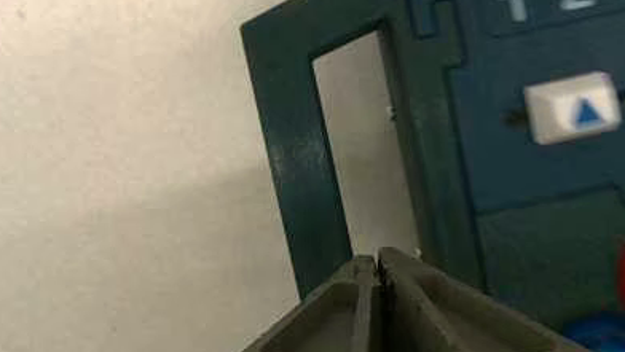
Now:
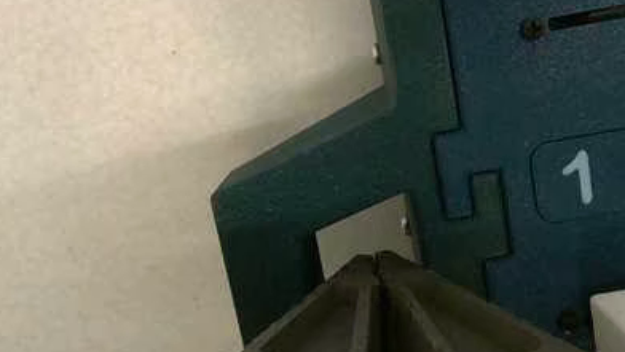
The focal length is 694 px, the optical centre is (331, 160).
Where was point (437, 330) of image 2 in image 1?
on the gripper
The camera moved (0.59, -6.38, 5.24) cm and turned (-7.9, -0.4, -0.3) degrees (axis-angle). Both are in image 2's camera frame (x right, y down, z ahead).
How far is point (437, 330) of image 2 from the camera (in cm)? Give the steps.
In image 1: it moves with the camera, so can't triangulate
Depth ≈ 9.9 cm
